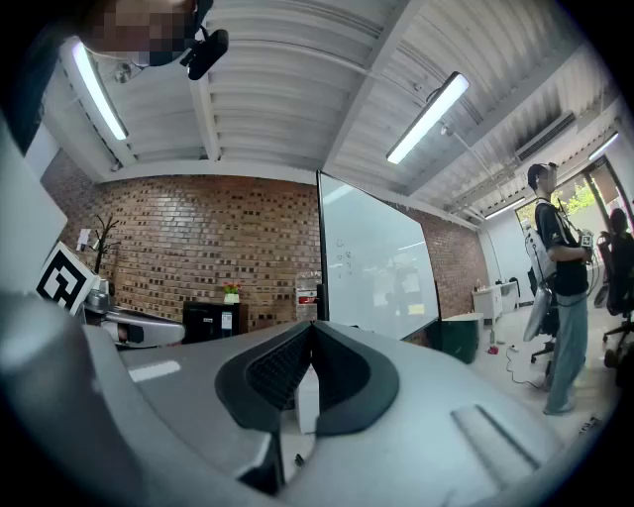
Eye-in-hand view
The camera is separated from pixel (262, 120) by 1155 millimeters.
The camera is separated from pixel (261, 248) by 1276 millimeters.
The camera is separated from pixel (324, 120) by 1209 millimeters.
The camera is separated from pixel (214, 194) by 1271 millimeters.
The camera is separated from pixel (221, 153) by 1443 millimeters.
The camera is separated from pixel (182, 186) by 1185 millimeters.
